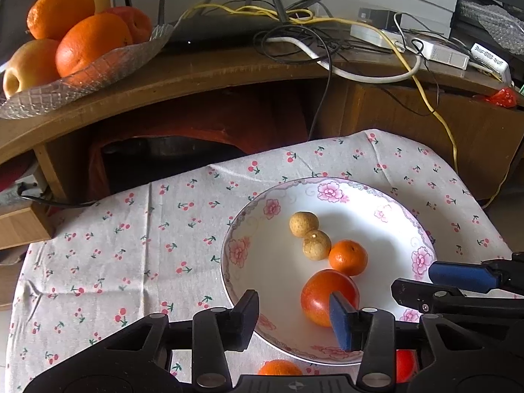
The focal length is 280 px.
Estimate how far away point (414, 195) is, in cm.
32.2
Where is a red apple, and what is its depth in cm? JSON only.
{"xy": [138, 22], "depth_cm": 22.8}
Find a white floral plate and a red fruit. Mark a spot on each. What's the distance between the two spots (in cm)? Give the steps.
White floral plate: pixel (263, 259), depth ≈ 24.8 cm
Red fruit: pixel (316, 293), depth ≈ 19.5 cm
Offset across the image ≈ 4.7 cm
Depth offset = 24.8 - 19.5 = 5.3 cm
Straight-line distance = sqrt(offset across the image^2 + depth offset^2) = sqrt(4.7^2 + 5.3^2) = 7.1 cm
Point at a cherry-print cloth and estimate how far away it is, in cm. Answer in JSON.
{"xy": [141, 252], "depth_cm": 25.5}
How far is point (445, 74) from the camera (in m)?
0.329
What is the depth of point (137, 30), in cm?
22.3
